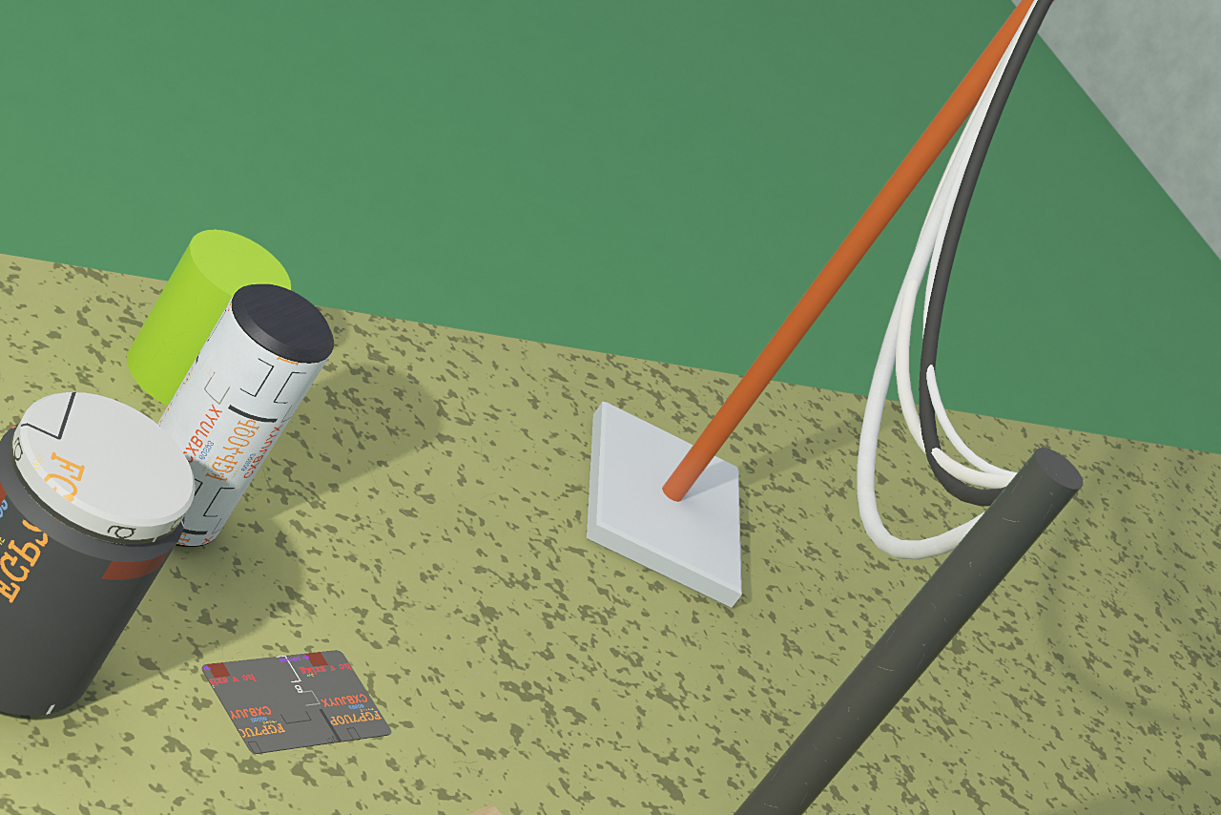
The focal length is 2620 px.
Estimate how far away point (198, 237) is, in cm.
134.5
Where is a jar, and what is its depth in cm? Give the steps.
Location: (79, 539)
Endpoints: (97, 395), (97, 671)
Size in pixels = 671 - 395 = 276 px
Physical size ~ 12.1 cm
Depth = focal length * physical size / size in pixels = 2620 * 12.1 / 276 = 114.9 cm
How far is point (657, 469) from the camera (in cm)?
153.8
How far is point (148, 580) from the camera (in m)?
1.112
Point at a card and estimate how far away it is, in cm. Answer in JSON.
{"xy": [296, 700], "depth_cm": 124.0}
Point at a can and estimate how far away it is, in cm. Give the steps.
Location: (243, 397)
Endpoints: (181, 384), (274, 443)
Size in pixels = sqrt((274 - 181)**2 + (443 - 384)**2) = 110 px
Physical size ~ 5.2 cm
Depth = focal length * physical size / size in pixels = 2620 * 5.2 / 110 = 123.9 cm
